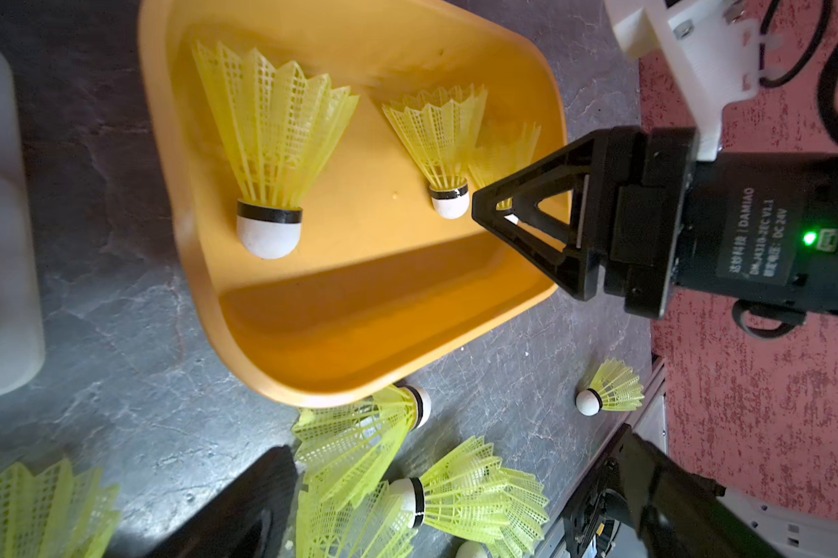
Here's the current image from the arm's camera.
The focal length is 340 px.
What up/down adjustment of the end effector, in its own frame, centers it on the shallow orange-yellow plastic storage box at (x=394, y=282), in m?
Shift 0.025 metres down.
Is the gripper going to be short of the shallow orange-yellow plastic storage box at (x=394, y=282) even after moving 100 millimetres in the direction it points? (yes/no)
yes
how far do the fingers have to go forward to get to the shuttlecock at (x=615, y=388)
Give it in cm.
24.9 centimetres.
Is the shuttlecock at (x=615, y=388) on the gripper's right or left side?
Right for the shuttlecock at (x=615, y=388).
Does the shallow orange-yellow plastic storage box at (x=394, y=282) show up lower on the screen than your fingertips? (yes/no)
No.
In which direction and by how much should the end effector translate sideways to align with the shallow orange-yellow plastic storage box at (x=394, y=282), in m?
Looks like 0.043 metres to the left.
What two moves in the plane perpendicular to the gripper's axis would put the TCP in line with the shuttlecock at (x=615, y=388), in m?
The gripper should go 0.190 metres to the right and 0.226 metres down.
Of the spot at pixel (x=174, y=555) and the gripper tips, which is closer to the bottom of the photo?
The spot at pixel (x=174, y=555) is nearer the bottom of the photo than the gripper tips.
